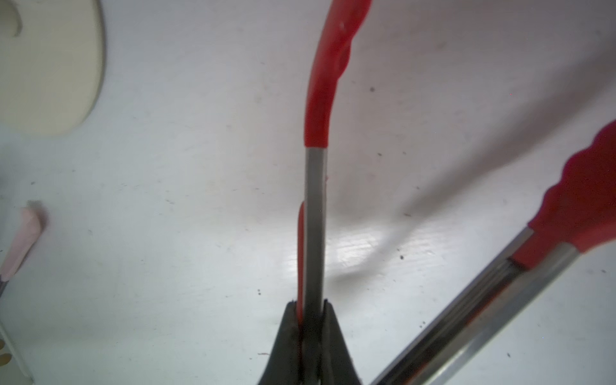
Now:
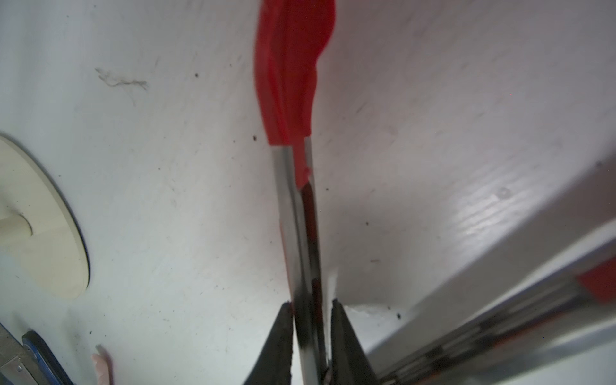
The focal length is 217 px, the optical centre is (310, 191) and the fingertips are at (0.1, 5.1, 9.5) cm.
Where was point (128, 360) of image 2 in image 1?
[77, 230]
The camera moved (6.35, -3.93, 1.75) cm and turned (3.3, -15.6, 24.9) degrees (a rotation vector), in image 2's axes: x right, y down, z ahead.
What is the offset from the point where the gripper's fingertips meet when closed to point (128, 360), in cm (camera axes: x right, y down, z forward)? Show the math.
Match in image 1: (77, 230)
Lens distortion: small
Without the rotation = (77, 230) rotated by (-3.3, 15.6, -24.9) degrees = (204, 301)
Shift in x = 204 - 128 = 76 px
Pixels from centre = 204 - 310 = -106 px
Depth = (focal length * move right - pixels from centre * move ahead) / shift = (217 * 6.35 - (-106) * 1.75) / 76 = (1377.95 - (-185.5)) / 76 = 1563.45 / 76 = 20.6 cm
Right of the camera ~ -17.4 cm
Down from the camera ~ 15.1 cm
Offset = (right, down, depth) - fingertips = (-17.4, 15.1, 20.6) - (0.1, 5.1, 9.5) = (-17.5, 10.0, 11.1) cm
Is that point where the fingertips would close? no
